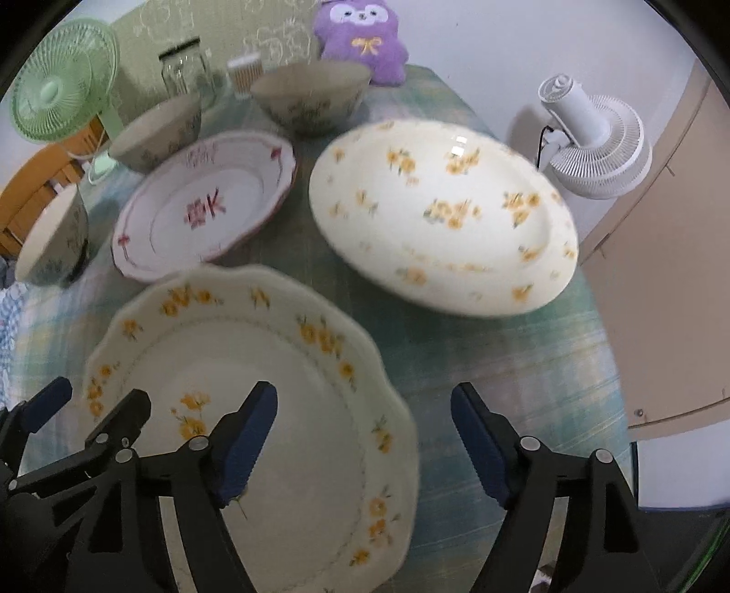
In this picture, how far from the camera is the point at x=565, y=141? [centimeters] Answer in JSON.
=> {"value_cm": 39.1}
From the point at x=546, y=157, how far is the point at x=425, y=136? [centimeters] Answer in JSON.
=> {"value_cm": 44.8}
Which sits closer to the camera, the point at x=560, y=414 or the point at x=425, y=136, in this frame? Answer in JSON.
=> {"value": "point at x=560, y=414"}
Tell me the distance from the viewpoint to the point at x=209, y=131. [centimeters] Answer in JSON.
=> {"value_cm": 28.2}
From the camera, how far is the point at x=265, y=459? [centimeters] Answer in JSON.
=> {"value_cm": 13.6}
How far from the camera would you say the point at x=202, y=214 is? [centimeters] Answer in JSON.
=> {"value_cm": 20.3}
